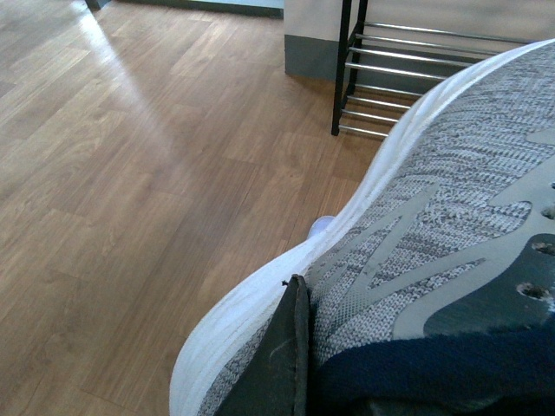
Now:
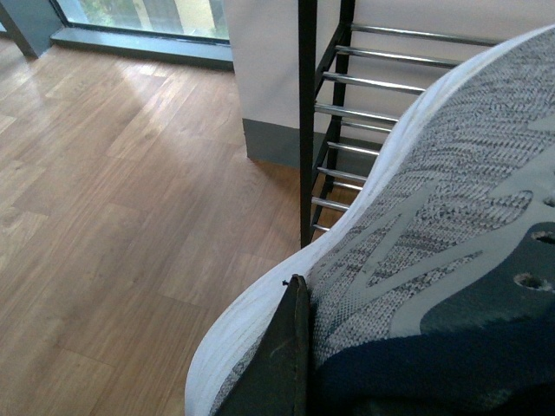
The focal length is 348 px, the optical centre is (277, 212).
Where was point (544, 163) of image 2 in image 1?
moved
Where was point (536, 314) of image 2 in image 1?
on the gripper
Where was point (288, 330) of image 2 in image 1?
on the gripper
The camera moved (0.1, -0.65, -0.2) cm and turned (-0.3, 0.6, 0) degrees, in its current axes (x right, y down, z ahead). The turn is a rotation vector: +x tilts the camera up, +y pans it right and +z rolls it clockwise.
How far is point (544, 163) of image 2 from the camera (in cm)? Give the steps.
Same point in image 1: it moved, so can't triangulate
Depth: about 8.3 cm
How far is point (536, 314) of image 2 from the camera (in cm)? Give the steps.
Same point in image 1: it moves with the camera, so can't triangulate
Depth: about 6.2 cm
